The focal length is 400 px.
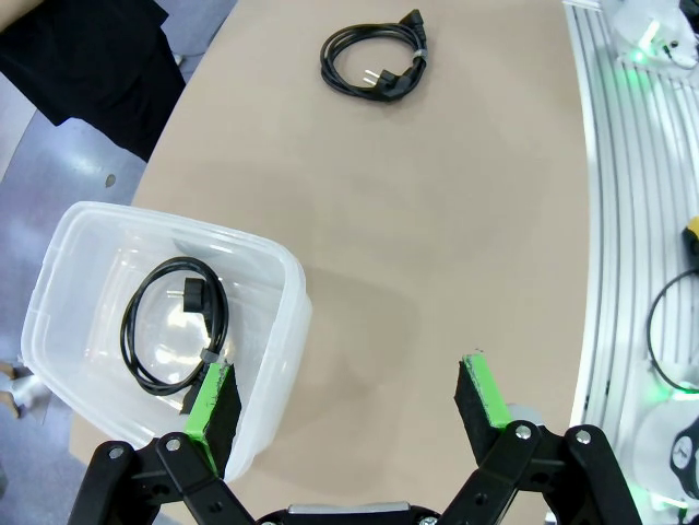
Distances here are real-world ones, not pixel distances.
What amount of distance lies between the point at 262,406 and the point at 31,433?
2147 mm

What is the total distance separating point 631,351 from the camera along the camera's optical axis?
1.489ft

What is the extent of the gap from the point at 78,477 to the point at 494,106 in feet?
6.759

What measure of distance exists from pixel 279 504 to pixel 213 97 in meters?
0.557

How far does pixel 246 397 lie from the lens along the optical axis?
395 mm

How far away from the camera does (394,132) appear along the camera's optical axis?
45.9 cm

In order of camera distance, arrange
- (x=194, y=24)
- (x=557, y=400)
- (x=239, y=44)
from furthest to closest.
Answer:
(x=194, y=24), (x=239, y=44), (x=557, y=400)

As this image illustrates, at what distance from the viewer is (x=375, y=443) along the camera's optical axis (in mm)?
360

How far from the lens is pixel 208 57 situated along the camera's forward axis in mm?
585

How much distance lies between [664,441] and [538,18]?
637mm

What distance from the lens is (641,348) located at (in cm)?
45.1

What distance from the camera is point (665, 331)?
44.5 centimetres

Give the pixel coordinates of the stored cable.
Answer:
(176, 334)

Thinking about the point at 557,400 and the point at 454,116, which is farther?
the point at 454,116

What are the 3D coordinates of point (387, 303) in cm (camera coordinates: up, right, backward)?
(-3.5, 3.9, -40.0)

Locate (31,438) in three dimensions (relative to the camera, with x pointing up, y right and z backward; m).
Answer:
(-0.891, -1.677, -1.460)

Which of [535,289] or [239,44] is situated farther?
[239,44]

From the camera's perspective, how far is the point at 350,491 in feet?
1.145
